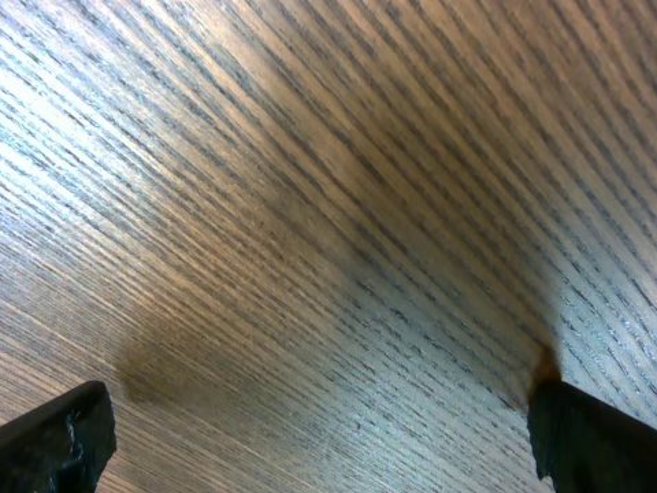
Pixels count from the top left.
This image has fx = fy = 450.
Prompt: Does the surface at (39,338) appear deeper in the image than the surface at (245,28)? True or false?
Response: true

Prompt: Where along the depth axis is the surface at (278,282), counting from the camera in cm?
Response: 8.8 centimetres

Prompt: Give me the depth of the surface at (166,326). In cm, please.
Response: 9.5 centimetres

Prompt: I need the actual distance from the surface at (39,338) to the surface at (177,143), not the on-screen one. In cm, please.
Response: 5.9 centimetres

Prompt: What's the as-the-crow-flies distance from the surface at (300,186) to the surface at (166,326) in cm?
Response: 4.4 centimetres

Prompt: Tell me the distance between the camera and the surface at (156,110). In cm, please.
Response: 7.4 centimetres

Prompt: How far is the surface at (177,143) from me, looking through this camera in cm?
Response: 7.6 centimetres

